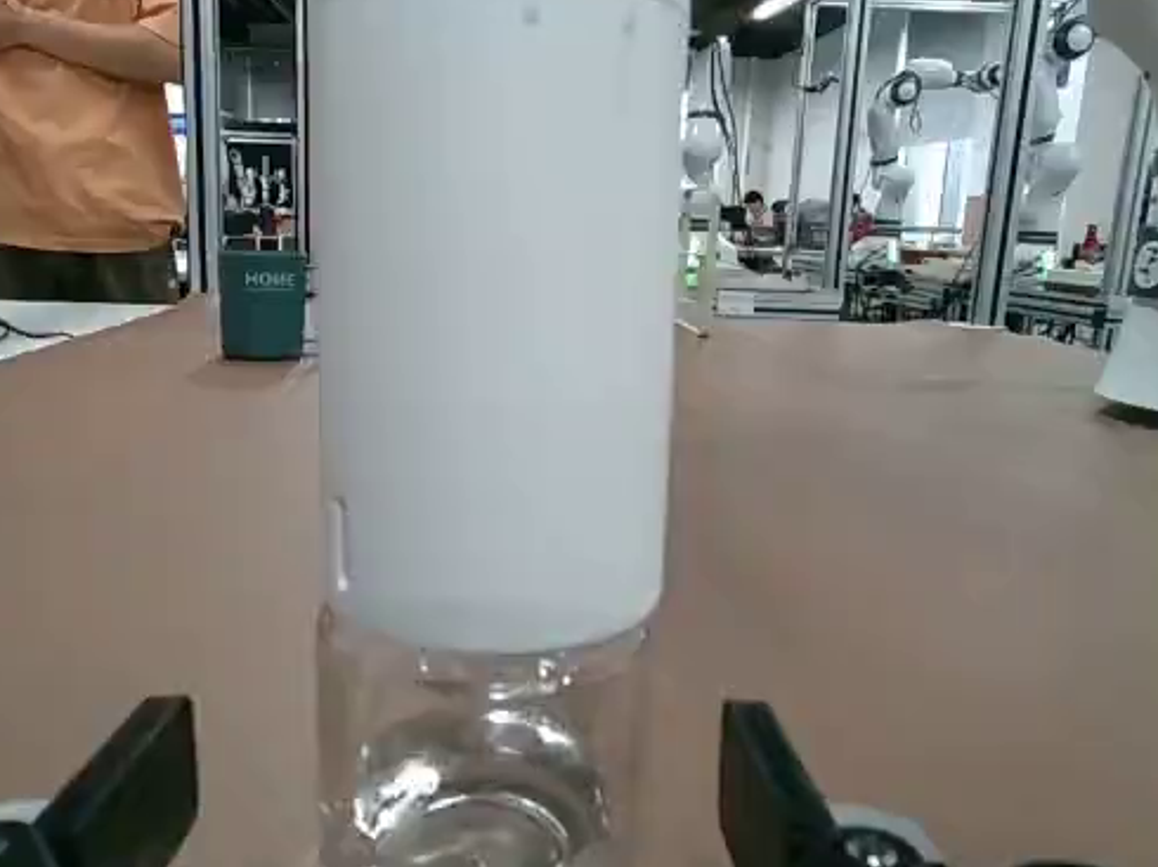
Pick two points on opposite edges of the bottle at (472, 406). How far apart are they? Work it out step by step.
Real size ~ 5.6 cm
Opposite edges: (322, 406), (669, 406)
Size in the image = 669 - 322 = 347 px
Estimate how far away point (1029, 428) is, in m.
0.671
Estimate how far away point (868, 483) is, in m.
0.514
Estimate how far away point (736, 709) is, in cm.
13.4
